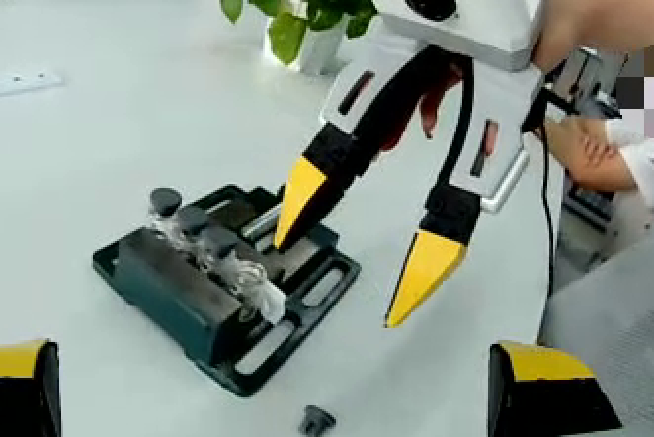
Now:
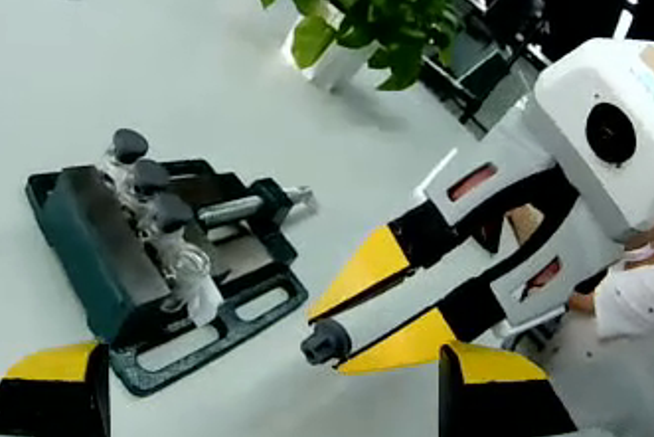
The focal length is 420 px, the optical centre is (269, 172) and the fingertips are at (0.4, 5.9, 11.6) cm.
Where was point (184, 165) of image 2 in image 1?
[216, 195]
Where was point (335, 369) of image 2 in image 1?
[387, 325]
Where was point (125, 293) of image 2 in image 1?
[207, 318]
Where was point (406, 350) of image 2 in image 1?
[426, 273]
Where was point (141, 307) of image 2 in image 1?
[223, 325]
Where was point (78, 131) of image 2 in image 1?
[112, 200]
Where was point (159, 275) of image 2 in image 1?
[228, 294]
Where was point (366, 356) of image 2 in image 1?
[402, 297]
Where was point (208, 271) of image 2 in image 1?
[266, 277]
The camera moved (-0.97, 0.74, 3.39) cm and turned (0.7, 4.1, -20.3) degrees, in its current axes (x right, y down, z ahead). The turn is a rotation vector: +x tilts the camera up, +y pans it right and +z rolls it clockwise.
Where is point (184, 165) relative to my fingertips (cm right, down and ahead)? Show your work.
Same point in image 1: (216, 195)
Lens distortion: small
Without the rotation = (216, 195) rotated by (-0.7, -4.1, 20.3) degrees = (180, 175)
Disparity in y = 175 - 165 = 10 px
Pixels from centre = 175 - 172 = 3 px
Depth = (focal length * move down - pixels from centre * move ahead) / disparity = (420 * 0.74 - 3 * 3.39) / 10 = (310.8 - 10.17) / 10 = 300.63 / 10 = 30.1 cm
Right of the camera = (x - centre x) * depth / focal length = (184 - 269) * 30.1 / 420 = -6.1 cm
Down from the camera = (y - centre y) * depth / focal length = (165 - 172) * 30.1 / 420 = -0.5 cm
From the fingertips = (right, down, depth) - fingertips = (-6.1, -0.5, 30.1) - (0.4, 5.9, 11.6) = (-6.5, -6.4, 18.5) cm
Would closing now pinch that exact spot? no
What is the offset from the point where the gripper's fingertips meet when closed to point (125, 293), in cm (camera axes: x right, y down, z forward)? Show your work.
Same point in image 1: (207, 318)
Lens distortion: too large to triangulate
Depth: about 16.0 cm
Right of the camera: about -5.9 cm
Down from the camera: about 5.0 cm
From the fingertips = (right, down, depth) - fingertips = (-5.9, 5.0, 16.0) - (0.4, 5.9, 11.6) = (-6.3, -0.9, 4.4) cm
Would closing now pinch that exact spot? no
